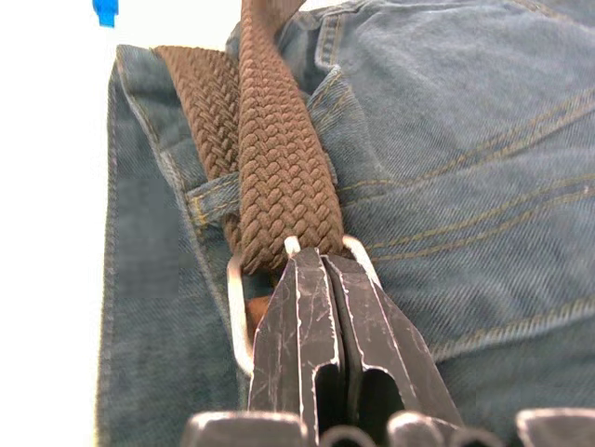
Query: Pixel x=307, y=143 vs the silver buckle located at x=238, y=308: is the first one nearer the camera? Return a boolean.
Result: false
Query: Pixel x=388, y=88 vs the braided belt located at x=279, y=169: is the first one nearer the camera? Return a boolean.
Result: false
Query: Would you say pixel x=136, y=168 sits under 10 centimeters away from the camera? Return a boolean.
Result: false
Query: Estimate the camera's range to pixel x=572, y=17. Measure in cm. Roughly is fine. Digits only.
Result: 21
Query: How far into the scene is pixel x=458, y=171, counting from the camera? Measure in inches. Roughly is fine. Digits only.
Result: 6
